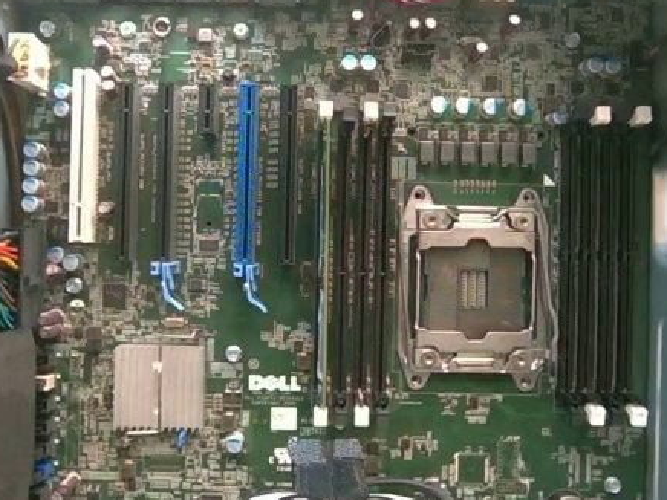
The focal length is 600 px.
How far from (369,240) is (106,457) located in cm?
17.4

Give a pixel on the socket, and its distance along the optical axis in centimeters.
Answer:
(476,282), 31.2 centimeters

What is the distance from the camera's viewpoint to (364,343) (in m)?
0.308

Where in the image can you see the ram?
[323,262]

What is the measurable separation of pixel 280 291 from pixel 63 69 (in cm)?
16.0

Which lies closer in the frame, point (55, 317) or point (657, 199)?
point (55, 317)

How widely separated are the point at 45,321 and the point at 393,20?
0.233 meters

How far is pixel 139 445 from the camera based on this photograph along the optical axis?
30.4cm

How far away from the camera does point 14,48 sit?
26.9 cm

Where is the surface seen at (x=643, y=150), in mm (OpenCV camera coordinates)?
(159, -51, 317)

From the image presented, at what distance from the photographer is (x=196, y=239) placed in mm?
305

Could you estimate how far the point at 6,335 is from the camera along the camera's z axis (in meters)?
0.251

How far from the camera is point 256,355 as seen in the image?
0.307m

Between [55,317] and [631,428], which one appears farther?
[631,428]

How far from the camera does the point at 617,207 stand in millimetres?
317

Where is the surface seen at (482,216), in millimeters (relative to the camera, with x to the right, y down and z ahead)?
(75, -17, 309)

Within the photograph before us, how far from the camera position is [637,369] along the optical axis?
319mm
